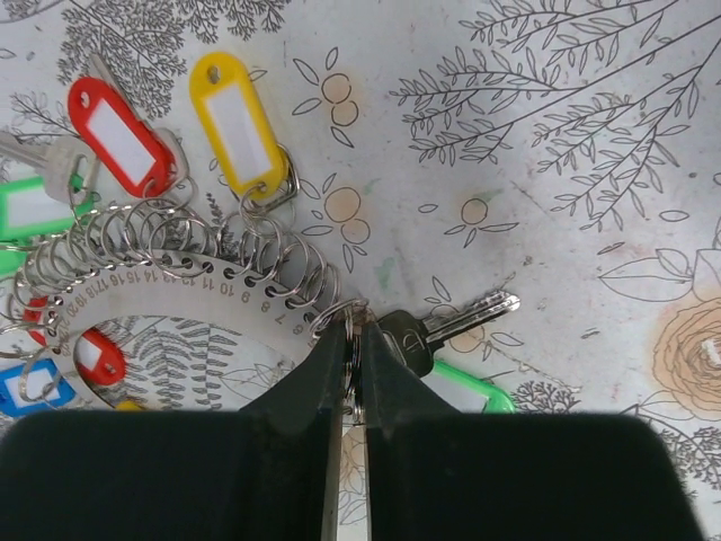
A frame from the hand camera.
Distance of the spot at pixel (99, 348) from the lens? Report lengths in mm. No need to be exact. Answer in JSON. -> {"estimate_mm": 178}
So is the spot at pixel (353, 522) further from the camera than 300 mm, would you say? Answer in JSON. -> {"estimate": false}
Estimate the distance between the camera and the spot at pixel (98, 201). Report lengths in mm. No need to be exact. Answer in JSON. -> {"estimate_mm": 166}
